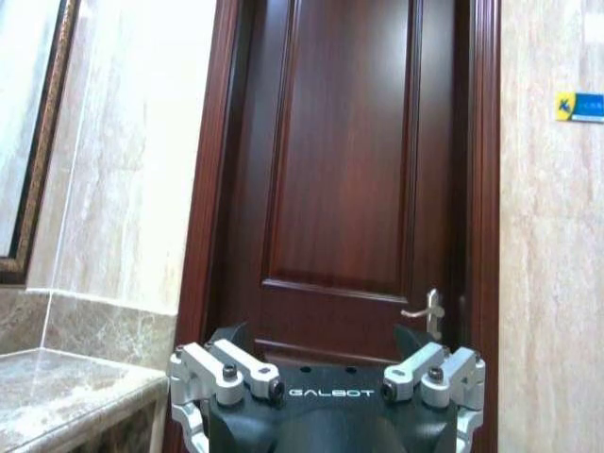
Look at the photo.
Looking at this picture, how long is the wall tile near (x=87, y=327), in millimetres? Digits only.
356

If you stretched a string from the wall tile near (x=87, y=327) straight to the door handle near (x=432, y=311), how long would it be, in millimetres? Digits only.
955

